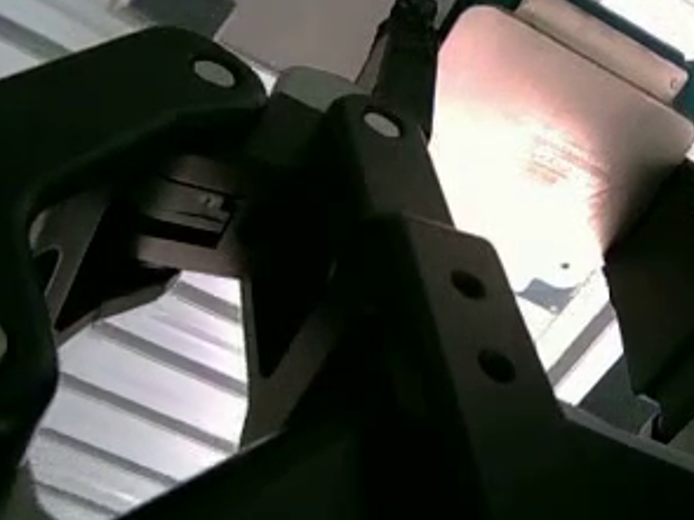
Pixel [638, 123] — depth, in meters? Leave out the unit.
0.137
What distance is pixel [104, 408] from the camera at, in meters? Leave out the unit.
0.473
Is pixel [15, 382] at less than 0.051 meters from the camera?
no
